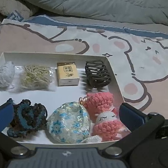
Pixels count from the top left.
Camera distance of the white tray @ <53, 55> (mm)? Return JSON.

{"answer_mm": 465}

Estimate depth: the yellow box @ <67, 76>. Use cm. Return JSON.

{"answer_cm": 42.4}

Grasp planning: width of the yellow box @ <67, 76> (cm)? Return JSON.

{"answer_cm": 5.7}

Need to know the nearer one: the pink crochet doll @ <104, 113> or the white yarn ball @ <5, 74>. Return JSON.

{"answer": "pink crochet doll"}

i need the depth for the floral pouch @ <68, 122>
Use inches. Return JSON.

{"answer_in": 12.2}

